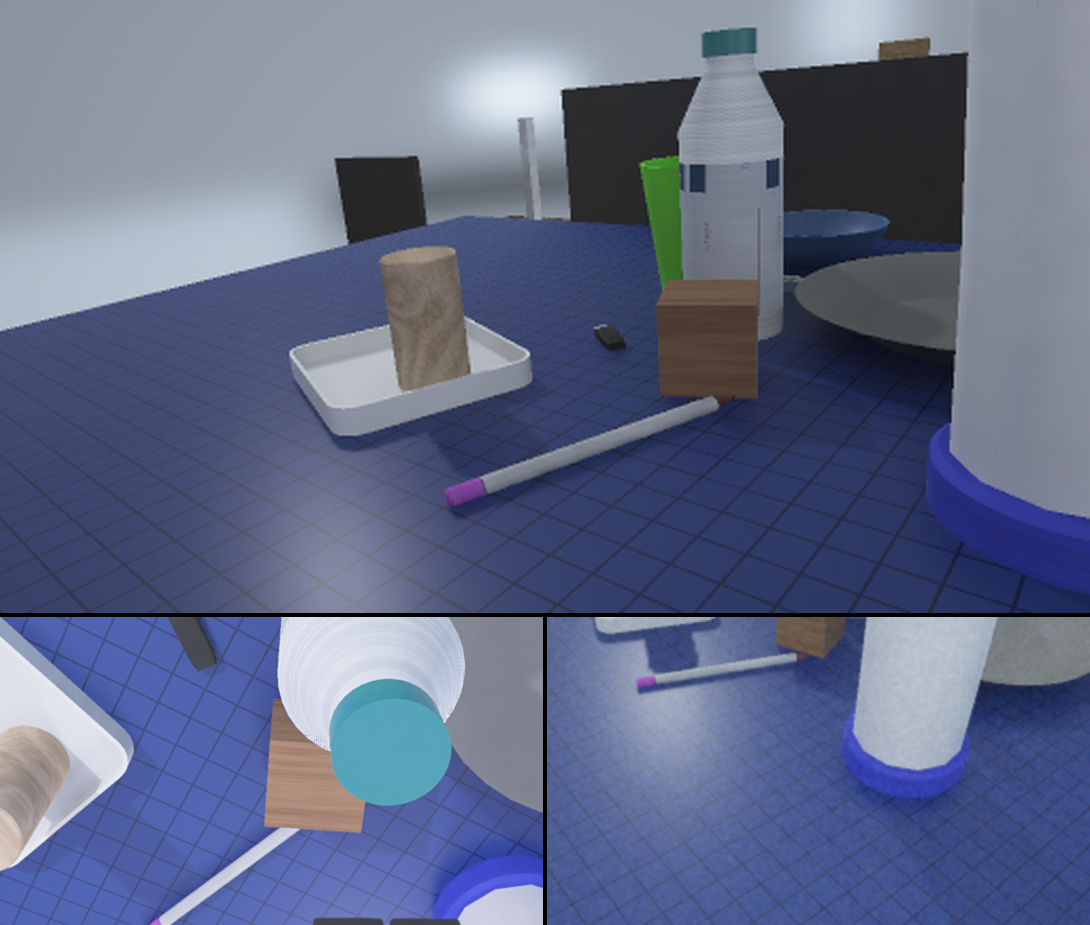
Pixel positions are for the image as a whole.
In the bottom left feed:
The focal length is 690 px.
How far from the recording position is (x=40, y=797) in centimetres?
33.0

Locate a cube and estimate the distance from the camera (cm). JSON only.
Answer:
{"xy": [305, 782], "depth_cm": 32.0}

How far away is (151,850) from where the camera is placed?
0.40 metres

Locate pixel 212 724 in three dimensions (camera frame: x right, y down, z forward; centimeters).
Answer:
(-3.0, -2.4, 36.0)

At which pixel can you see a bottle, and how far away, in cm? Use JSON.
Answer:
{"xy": [370, 668], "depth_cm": 18.2}

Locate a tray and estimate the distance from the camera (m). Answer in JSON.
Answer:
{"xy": [4, 695], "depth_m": 0.353}

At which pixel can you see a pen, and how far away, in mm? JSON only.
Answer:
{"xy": [219, 881], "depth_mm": 400}

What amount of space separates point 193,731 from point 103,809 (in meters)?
0.07

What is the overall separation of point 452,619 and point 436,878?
164mm

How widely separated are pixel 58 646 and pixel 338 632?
0.636 ft

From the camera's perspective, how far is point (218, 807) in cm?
38.4

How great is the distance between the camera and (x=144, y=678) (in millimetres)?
349

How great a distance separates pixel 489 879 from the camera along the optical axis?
0.38 m

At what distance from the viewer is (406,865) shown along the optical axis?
0.40 meters

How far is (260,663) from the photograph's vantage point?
0.34 meters

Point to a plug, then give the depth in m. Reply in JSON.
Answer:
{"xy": [190, 632], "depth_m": 0.330}

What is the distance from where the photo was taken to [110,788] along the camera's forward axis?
381mm

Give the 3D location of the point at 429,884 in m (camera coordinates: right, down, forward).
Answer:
(0.094, 0.067, 0.406)
